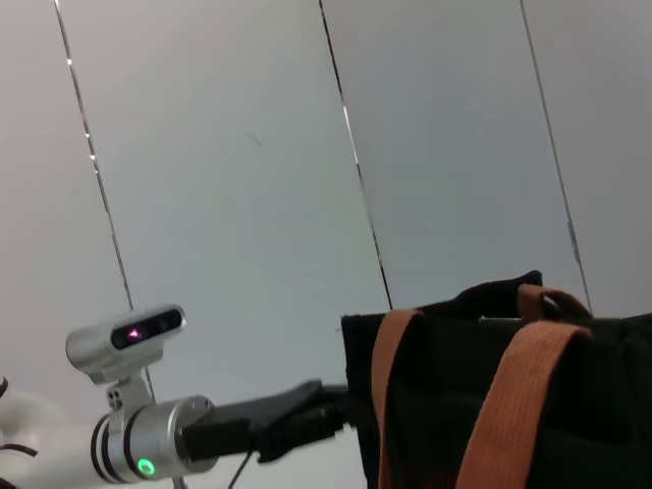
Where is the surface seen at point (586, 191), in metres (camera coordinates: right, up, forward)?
(0.271, 0.059, 0.666)

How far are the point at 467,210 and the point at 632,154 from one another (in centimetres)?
24.1

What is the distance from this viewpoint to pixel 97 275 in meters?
0.848

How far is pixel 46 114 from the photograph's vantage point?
0.831 metres

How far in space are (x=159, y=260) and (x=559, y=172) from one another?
543mm

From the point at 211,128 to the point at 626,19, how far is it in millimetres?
561

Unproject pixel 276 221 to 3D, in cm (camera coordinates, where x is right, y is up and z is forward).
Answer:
(-8.7, 3.8, 94.8)

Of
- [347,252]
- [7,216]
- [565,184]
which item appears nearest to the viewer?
[565,184]

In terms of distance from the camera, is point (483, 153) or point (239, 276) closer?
point (483, 153)

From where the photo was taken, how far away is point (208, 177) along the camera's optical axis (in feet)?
2.986

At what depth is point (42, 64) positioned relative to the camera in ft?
2.723

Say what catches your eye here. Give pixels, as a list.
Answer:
- bag (479, 396)

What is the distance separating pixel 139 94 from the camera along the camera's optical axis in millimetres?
876

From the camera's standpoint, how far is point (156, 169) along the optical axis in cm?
88.2

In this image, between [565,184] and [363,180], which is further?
[363,180]

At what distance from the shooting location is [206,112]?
91.0 centimetres

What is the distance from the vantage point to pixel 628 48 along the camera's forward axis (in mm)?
593

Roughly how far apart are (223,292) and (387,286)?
271mm
